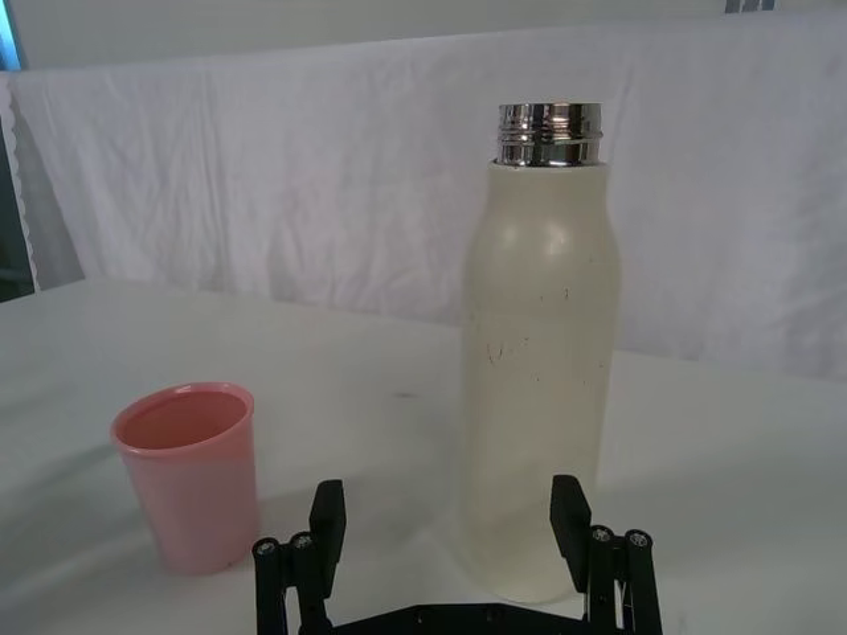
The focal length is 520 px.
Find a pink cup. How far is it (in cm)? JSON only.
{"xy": [195, 471], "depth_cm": 24.3}
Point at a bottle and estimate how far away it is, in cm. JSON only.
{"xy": [540, 357], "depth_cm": 21.0}
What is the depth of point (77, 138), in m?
0.812
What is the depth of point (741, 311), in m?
0.527
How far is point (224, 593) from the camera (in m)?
0.262
